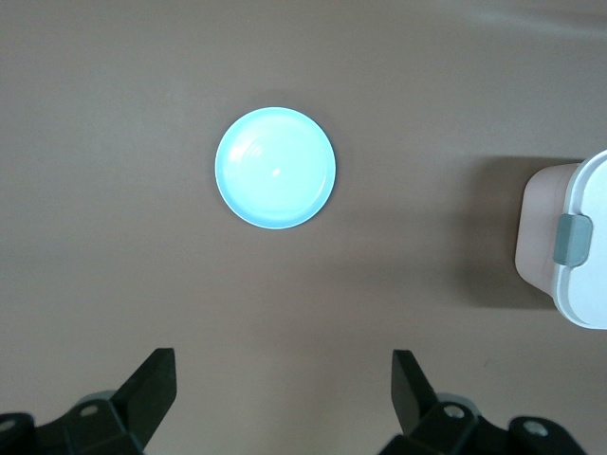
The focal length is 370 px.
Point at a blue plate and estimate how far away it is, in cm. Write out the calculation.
Pixel: (275, 161)
Edge pixels: (275, 107), (275, 228)
Apparent size = 228 - 107 = 121 px
Real size ≈ 18.7 cm
Depth = focal length * real size / apparent size = 370 * 18.7 / 121 = 57.2 cm
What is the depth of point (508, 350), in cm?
65.0
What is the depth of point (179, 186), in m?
0.589
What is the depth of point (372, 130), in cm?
58.5
